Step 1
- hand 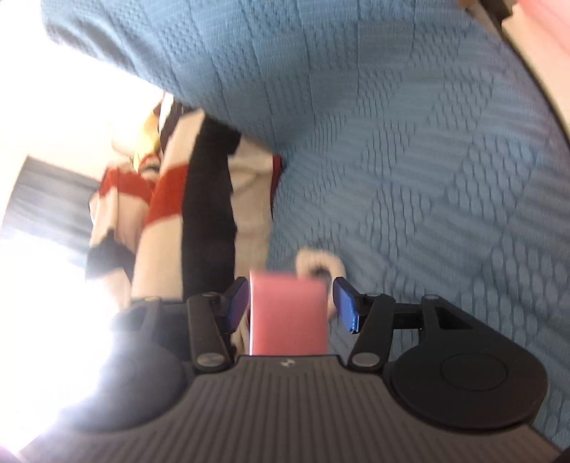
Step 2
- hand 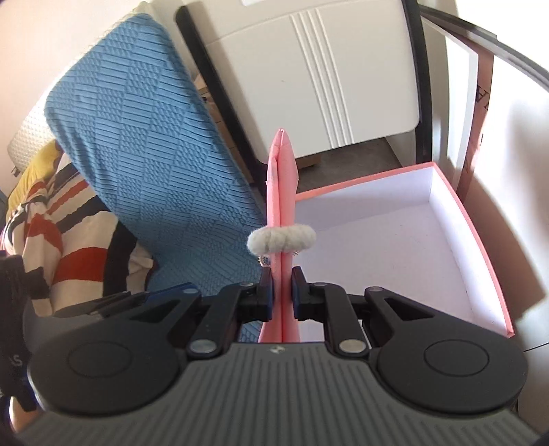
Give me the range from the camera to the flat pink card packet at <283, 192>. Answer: The depth is 13.3 centimetres.
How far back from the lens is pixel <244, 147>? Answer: 37.7 centimetres or so.
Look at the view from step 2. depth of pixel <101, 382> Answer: Around 3.5 centimetres.
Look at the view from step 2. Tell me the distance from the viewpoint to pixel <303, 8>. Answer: I'd say 23.5 centimetres.
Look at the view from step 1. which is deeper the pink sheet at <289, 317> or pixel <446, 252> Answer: I'd go with pixel <446, 252>.
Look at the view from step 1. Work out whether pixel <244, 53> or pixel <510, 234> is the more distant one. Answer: My answer is pixel <244, 53>.
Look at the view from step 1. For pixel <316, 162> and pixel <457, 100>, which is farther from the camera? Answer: I think pixel <316, 162>.
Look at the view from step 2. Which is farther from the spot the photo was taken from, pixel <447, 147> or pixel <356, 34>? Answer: Pixel <447, 147>.
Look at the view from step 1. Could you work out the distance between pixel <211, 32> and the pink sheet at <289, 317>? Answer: They're about 30.1 centimetres apart.
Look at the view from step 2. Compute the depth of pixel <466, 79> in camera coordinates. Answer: It's roughly 23.3 centimetres from the lens.
